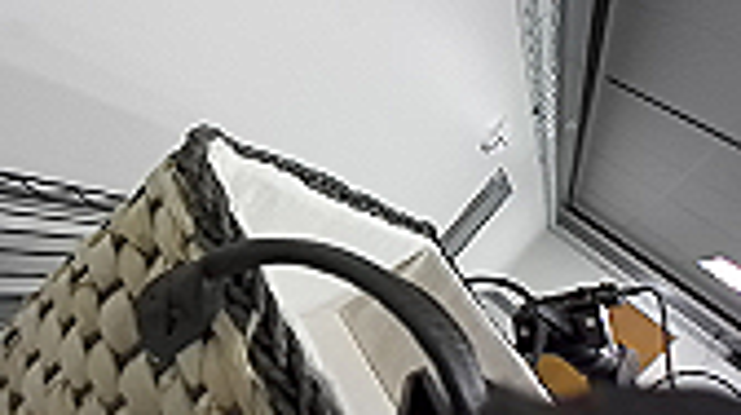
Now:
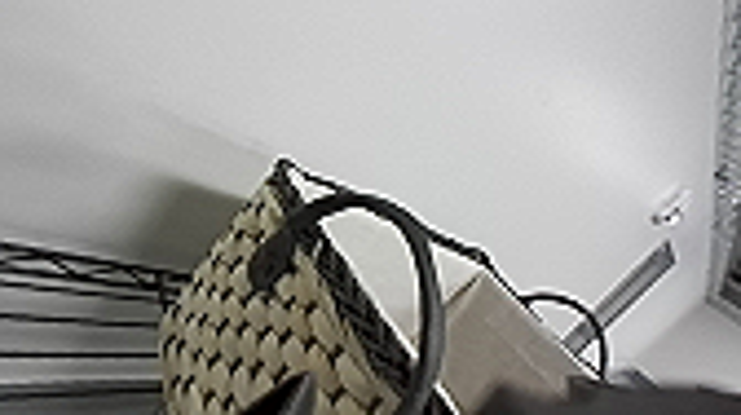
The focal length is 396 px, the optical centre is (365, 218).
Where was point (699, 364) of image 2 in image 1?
[540, 280]
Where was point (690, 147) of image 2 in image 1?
[505, 81]
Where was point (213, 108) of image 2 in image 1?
out of view
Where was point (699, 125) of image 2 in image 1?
[509, 61]
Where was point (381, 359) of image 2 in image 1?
moved
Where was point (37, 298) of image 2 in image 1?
out of view
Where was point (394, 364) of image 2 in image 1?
moved
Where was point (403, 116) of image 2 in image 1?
[201, 15]
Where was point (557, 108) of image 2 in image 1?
[368, 26]
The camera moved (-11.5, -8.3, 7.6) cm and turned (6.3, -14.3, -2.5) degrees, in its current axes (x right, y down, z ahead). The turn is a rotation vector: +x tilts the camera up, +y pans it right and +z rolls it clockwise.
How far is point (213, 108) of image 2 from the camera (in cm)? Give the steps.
Match in image 1: out of view, so can't triangulate
Estimated depth ≈ 37.6 cm
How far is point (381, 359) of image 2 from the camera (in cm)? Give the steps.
Match in image 1: it moved, so can't triangulate
Estimated depth ≈ 19.0 cm
